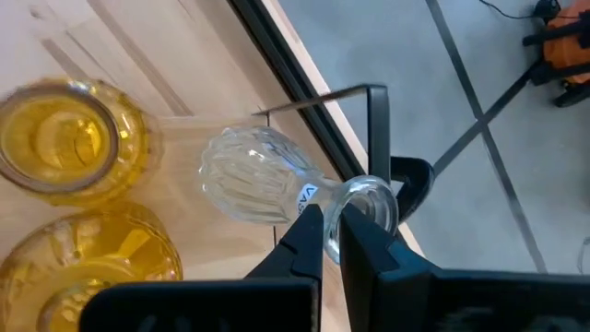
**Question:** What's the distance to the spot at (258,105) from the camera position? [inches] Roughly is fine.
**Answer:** 11 inches

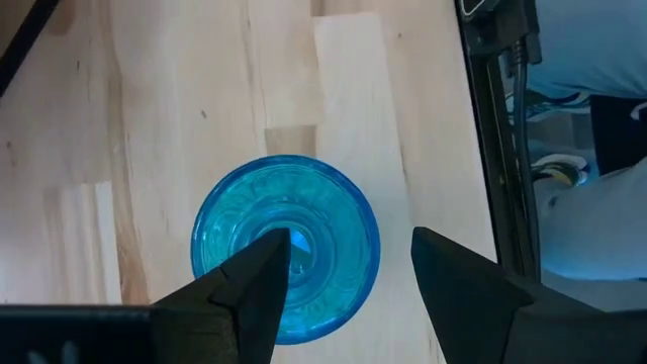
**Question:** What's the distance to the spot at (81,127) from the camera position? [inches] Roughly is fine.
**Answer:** 7 inches

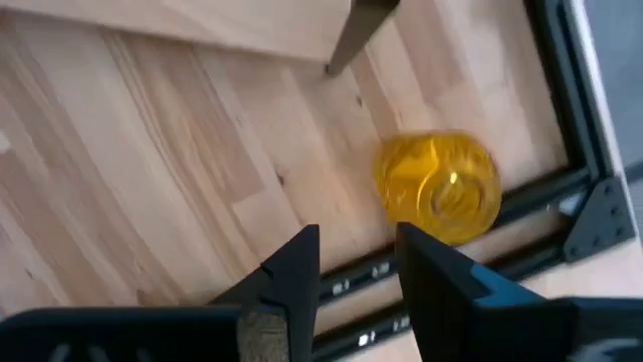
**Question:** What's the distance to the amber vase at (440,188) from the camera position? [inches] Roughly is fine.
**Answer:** 7 inches

